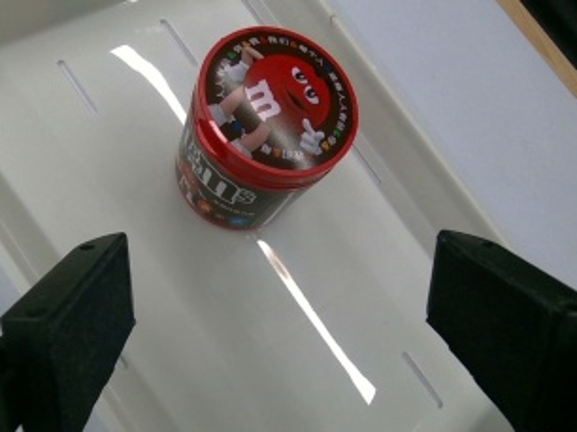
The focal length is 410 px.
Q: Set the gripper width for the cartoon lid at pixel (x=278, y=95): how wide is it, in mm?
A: I'd put it at 62 millimeters.
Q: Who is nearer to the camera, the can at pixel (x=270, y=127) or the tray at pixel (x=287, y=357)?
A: The closer one is the can.
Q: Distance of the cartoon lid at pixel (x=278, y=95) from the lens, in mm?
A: 153 millimeters or so.
